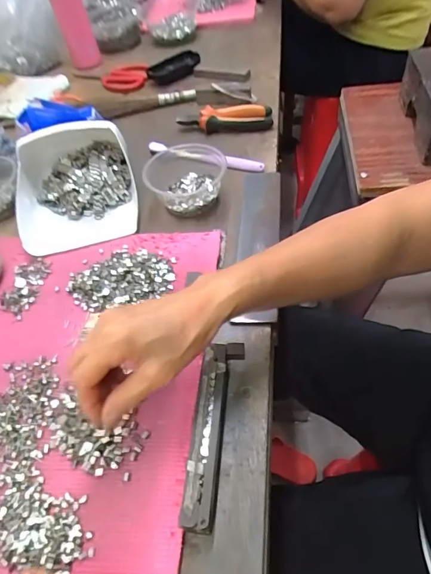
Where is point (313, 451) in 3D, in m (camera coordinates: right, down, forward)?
(0.245, 0.413, 1.008)

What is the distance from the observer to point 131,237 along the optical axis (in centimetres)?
50.3

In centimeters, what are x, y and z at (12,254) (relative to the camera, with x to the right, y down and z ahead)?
(-25.8, -4.1, 51.0)

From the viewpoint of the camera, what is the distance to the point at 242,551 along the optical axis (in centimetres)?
30.2

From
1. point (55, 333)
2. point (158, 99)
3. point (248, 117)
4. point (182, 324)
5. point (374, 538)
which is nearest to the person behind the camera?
point (182, 324)

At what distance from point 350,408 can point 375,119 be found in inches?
19.03

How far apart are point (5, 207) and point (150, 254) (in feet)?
0.800

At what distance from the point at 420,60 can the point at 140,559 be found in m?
0.762

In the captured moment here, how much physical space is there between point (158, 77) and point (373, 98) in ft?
1.343

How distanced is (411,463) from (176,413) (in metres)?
0.321

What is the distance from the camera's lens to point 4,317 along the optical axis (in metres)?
0.450

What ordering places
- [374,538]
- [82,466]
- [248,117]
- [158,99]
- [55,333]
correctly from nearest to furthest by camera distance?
[82,466]
[55,333]
[374,538]
[248,117]
[158,99]

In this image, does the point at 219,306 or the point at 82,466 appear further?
the point at 82,466

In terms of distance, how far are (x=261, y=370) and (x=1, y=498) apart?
246 mm

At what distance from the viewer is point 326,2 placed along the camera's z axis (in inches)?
37.41

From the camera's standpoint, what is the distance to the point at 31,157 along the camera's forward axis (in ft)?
1.801

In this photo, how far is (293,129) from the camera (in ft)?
5.819

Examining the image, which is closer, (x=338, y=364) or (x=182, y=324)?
(x=182, y=324)

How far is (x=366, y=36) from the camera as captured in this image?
104.6 cm

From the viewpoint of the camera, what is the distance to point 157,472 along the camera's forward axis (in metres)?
0.330

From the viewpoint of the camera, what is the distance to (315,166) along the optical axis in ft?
4.538

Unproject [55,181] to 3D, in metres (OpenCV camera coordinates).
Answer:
(-0.224, -0.149, 0.564)
